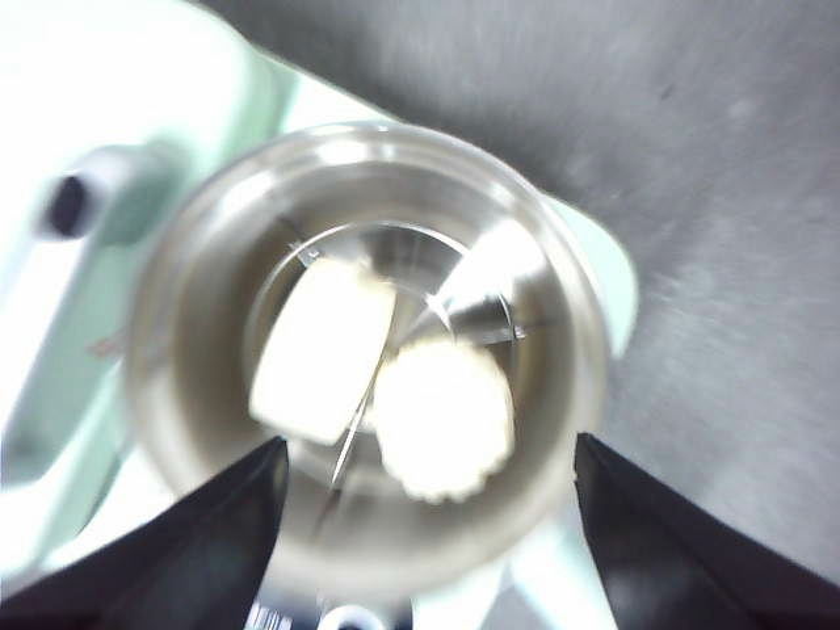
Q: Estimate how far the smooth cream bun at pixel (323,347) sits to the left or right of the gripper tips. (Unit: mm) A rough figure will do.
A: left: 37
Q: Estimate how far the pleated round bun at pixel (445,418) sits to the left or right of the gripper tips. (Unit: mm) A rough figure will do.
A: right: 4
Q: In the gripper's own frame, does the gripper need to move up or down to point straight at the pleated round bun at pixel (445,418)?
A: down
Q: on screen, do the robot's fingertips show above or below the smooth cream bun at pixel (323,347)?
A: below
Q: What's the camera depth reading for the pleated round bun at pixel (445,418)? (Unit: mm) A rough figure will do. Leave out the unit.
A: 204
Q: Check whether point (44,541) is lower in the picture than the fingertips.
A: yes
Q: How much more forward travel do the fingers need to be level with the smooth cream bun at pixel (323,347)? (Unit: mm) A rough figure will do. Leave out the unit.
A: 77
